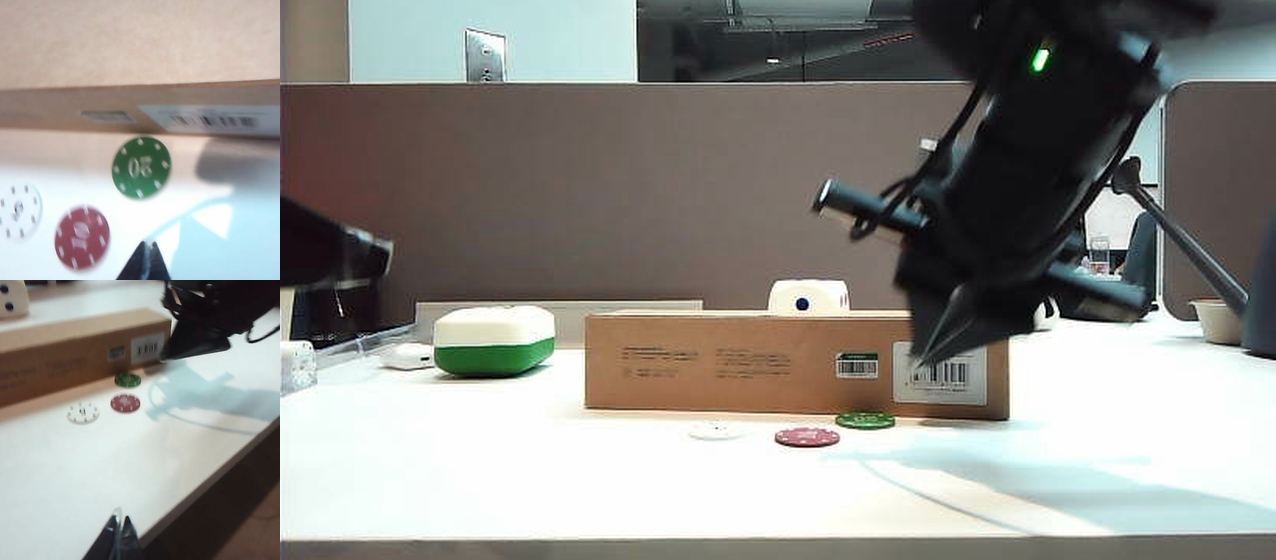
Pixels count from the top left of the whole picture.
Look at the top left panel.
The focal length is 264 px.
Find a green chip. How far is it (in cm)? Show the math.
Pixel: (140, 167)
Opposite edges: (133, 197), (149, 137)
Apparent span = √((149 - 133)² + (197 - 137)²) = 62 px
Real span ≈ 3.7 cm
Depth = focal length · real span / apparent span = 264 · 3.7 / 62 = 15.8 cm
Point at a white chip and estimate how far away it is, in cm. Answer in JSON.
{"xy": [19, 211], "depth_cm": 18.3}
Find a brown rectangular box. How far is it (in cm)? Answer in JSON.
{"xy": [157, 52], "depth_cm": 9.4}
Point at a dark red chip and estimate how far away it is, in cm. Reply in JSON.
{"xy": [82, 237], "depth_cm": 16.2}
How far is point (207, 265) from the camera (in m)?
0.14
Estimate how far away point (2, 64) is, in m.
0.12
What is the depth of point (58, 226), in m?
0.17
